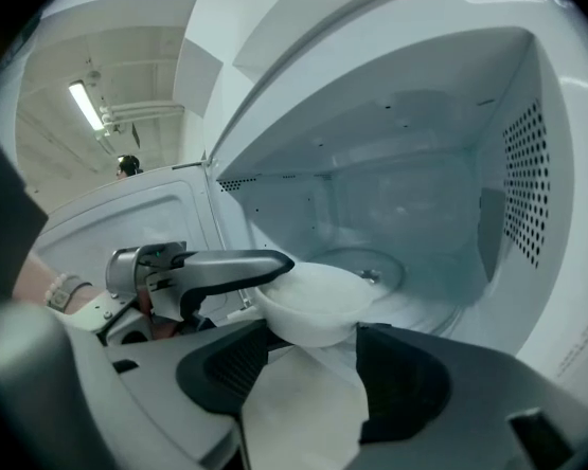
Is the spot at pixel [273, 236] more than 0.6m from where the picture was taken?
no
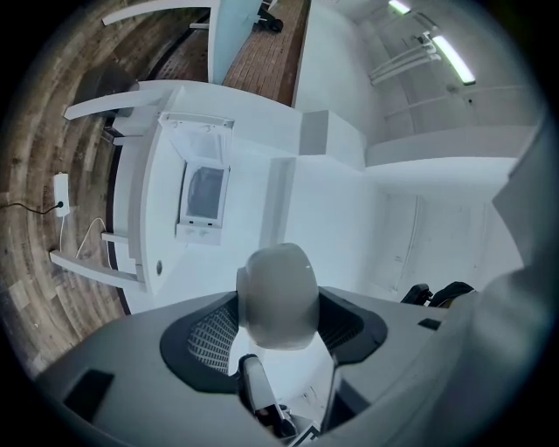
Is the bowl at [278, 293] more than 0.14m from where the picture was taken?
no
